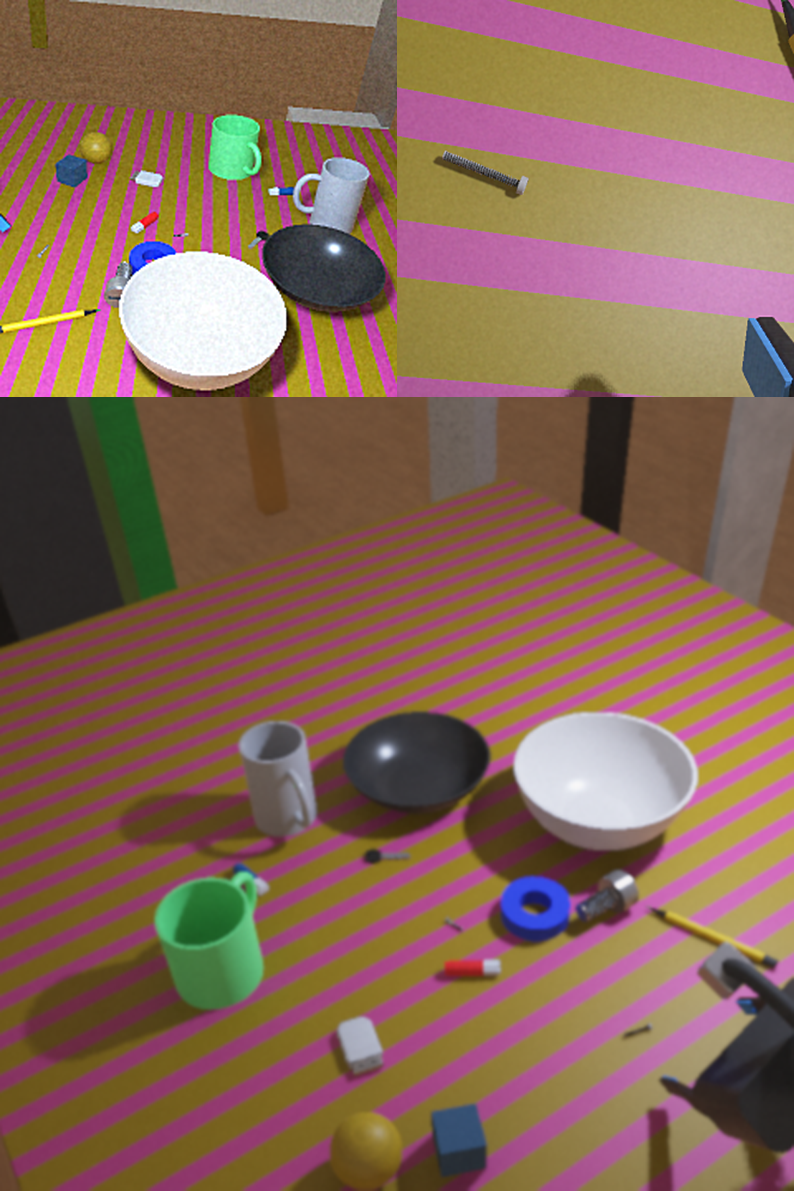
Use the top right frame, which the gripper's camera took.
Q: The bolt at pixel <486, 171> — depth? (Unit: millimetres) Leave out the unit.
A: 145
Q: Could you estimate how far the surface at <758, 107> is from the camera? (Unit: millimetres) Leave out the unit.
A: 185
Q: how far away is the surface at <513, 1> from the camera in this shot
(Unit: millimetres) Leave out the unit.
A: 175
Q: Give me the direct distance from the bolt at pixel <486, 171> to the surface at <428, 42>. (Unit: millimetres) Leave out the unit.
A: 51
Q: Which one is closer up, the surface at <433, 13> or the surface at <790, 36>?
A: surface at <433, 13>
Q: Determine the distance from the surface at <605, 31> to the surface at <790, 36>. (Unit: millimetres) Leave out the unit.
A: 77
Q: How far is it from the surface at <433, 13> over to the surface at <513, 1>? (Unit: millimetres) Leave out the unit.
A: 28
